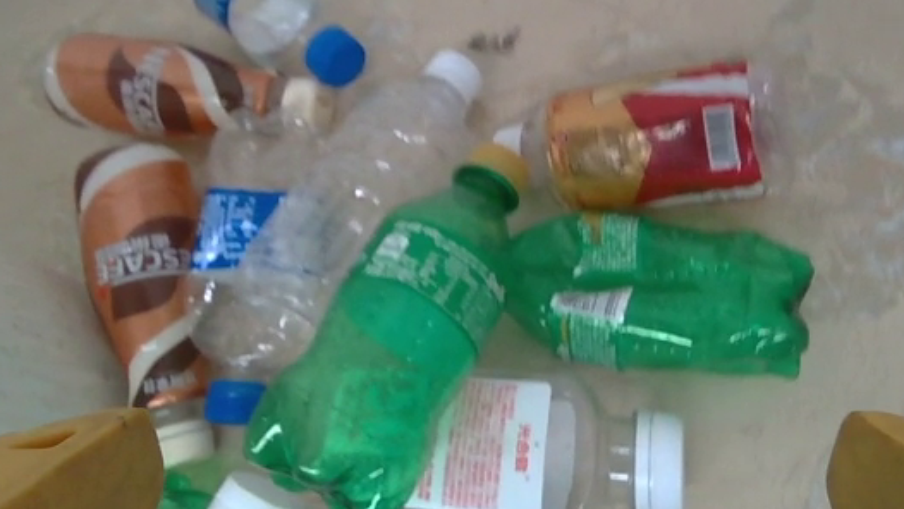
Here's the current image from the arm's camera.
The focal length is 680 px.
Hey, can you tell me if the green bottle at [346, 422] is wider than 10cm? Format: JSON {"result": false}
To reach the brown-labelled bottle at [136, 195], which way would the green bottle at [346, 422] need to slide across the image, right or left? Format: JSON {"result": "left"}
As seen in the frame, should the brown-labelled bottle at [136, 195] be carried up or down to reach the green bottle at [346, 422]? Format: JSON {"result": "down"}
